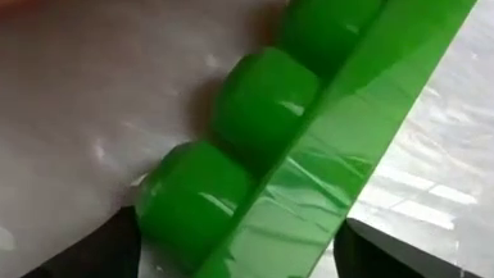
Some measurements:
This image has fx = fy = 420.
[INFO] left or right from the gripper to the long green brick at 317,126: right
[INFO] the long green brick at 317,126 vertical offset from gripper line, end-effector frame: up by 3.1 centimetres
